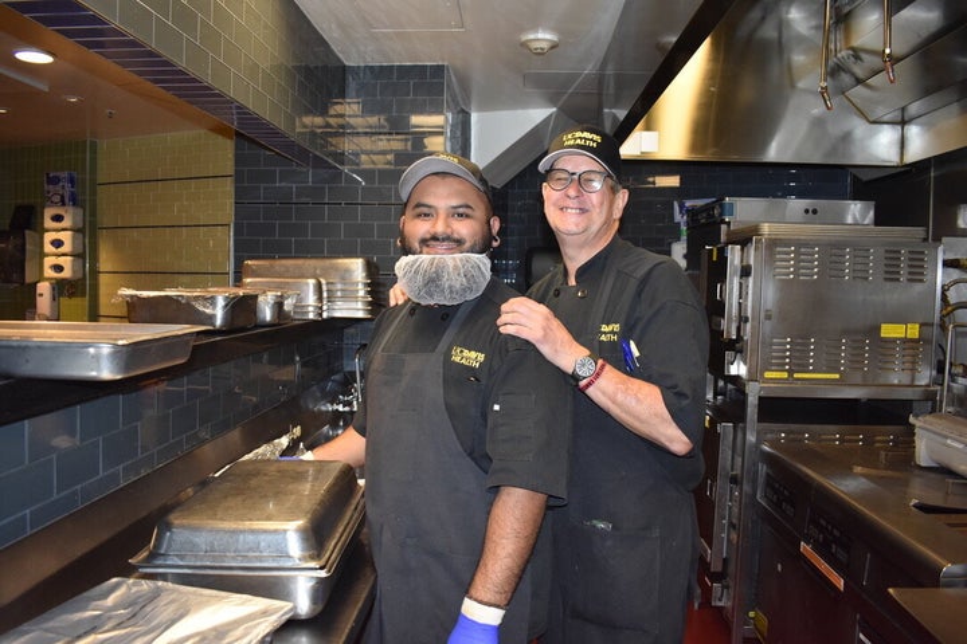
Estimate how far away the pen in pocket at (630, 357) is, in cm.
172.6
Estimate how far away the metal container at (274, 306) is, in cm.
264.1
